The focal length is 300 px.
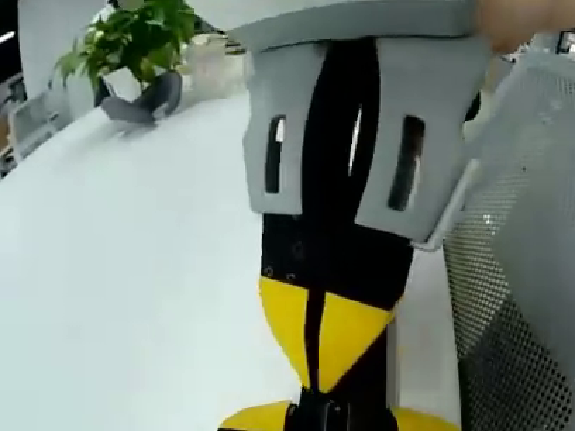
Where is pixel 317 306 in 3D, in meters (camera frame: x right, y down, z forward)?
(0.010, 0.031, 0.100)

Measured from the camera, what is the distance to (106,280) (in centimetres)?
20.0

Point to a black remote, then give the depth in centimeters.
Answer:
(367, 372), 11.0 centimeters

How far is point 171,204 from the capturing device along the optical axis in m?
0.27

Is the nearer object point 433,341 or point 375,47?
point 375,47

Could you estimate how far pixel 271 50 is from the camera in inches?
3.76

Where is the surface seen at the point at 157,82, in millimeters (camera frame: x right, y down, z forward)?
(-277, -277, 531)

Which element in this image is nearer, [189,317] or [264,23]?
[264,23]

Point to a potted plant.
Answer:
(130, 38)

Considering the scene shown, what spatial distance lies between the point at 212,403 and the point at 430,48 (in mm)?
167

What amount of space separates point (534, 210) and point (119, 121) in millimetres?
580

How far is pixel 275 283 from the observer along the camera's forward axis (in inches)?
4.07

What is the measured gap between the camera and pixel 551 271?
4.80 inches

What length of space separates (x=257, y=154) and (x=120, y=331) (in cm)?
14.8

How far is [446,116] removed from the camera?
67 millimetres

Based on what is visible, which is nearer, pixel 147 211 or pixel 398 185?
pixel 398 185

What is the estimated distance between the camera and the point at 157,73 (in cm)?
52.5

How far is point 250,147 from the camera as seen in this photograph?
10.6 centimetres

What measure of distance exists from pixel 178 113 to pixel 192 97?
5.2 centimetres
